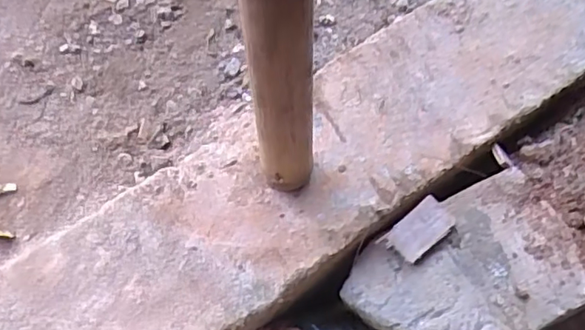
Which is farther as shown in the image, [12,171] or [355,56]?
[355,56]

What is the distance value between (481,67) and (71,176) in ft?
2.02

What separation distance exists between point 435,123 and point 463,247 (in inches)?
7.11

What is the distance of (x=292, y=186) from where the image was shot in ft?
2.47

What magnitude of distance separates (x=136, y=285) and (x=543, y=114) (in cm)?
62.0

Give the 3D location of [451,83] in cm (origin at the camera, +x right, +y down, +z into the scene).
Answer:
(23.4, -11.9, 88.2)

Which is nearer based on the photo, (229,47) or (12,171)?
(12,171)

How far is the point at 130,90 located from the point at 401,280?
0.49 meters

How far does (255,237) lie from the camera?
74.6 centimetres

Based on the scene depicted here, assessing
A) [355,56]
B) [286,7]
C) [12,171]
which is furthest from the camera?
[355,56]

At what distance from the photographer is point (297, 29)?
54.2 cm

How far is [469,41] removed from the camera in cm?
91.8

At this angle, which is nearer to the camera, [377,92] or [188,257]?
[188,257]

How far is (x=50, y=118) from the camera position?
34.28 inches

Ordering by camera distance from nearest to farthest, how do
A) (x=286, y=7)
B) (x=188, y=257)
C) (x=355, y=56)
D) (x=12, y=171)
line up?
1. (x=286, y=7)
2. (x=188, y=257)
3. (x=12, y=171)
4. (x=355, y=56)

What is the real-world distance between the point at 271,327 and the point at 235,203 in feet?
0.56

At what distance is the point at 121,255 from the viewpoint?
735 millimetres

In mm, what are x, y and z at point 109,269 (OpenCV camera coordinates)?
(-227, 130, 726)

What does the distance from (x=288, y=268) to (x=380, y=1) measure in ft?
1.75

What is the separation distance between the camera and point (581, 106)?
2.948 ft

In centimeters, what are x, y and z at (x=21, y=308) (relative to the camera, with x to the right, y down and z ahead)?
(-32.6, 17.3, 69.8)

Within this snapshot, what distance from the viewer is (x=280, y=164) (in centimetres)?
71.1

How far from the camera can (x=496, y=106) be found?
85.3cm
